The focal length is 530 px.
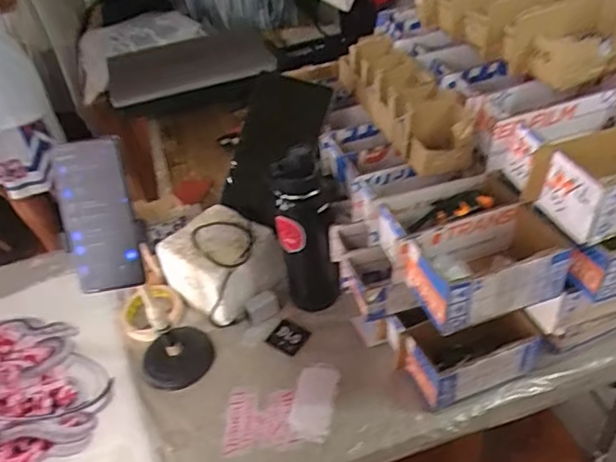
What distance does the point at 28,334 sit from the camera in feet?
2.925

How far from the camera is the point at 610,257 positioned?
0.565 metres

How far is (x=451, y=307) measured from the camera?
0.557 meters

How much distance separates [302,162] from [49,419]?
1.667 ft

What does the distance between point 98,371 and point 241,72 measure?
2.969ft

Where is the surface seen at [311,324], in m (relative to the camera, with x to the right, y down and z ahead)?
(0.005, 0.149, 0.840)

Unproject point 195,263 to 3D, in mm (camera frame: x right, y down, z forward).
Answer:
(-175, 51, 823)

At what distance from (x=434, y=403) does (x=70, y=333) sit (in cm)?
59.0

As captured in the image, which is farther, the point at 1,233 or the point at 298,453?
the point at 1,233

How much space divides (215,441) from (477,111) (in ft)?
1.812

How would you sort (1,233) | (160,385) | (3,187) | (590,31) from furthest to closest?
(1,233), (3,187), (160,385), (590,31)

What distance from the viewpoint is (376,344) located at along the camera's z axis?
2.589 ft

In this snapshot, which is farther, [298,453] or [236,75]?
[236,75]

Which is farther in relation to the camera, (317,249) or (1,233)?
(1,233)

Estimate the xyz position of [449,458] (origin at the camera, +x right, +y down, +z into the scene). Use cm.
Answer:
(34.9, 56.1, 130.4)

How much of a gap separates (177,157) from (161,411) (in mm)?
761

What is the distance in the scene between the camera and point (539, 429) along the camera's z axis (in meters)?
1.294

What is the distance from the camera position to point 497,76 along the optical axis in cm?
75.7

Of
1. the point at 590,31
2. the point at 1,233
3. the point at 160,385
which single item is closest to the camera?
the point at 590,31

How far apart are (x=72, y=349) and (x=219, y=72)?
885 mm

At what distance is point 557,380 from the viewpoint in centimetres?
71.7

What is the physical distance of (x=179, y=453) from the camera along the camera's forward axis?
0.693 metres

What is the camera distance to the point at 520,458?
1297 mm
